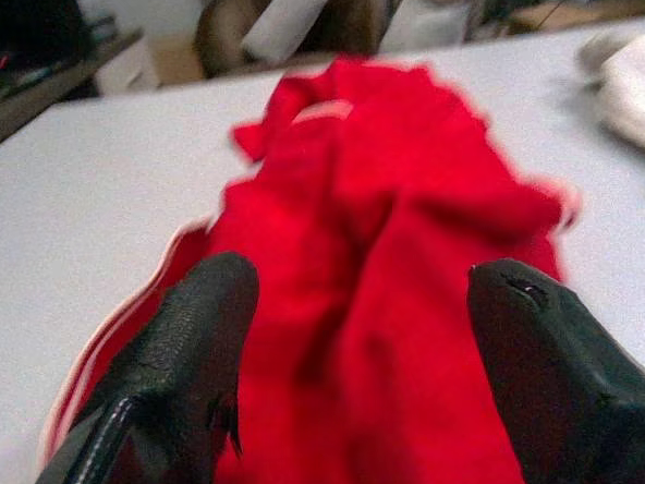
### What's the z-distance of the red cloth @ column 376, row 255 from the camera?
6.5 in

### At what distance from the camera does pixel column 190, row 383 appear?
2.4 in

